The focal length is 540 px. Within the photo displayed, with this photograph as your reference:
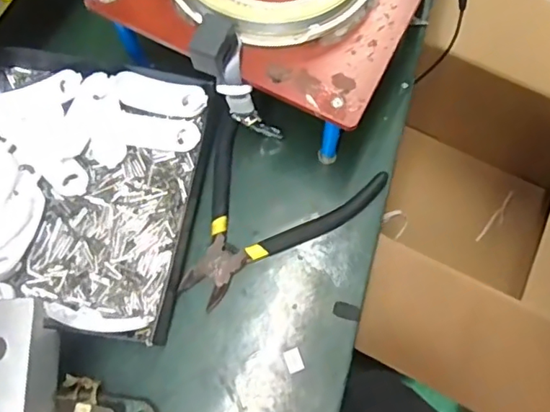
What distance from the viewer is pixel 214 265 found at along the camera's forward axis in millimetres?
366

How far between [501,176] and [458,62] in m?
0.33

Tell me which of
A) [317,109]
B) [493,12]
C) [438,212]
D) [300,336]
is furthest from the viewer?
[438,212]

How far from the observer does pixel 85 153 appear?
1.242 feet

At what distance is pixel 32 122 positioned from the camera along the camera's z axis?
0.38 meters

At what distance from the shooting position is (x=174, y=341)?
0.36 metres

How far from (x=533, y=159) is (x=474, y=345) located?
481mm

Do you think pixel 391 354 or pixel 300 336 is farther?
pixel 391 354

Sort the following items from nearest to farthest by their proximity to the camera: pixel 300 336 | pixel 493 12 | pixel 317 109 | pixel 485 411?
1. pixel 317 109
2. pixel 300 336
3. pixel 485 411
4. pixel 493 12

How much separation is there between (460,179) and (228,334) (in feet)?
2.95

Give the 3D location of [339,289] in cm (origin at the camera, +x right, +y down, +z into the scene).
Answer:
(4.4, 5.5, 36.6)

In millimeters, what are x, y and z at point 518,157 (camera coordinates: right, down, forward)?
(515, -102, 1096)

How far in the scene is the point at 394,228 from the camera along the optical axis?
3.841 ft

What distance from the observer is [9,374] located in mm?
275

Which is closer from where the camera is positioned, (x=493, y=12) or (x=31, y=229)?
(x=31, y=229)

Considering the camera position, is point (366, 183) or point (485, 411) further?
point (485, 411)

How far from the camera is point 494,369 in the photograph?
796mm

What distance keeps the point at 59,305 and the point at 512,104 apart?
84.7cm

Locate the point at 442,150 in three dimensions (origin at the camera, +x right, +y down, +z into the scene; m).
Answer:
(0.362, -0.119, 1.134)

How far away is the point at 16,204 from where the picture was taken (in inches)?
14.59

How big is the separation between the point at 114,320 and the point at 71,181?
0.10 metres

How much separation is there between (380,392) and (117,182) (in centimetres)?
35.2

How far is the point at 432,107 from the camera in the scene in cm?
106.7
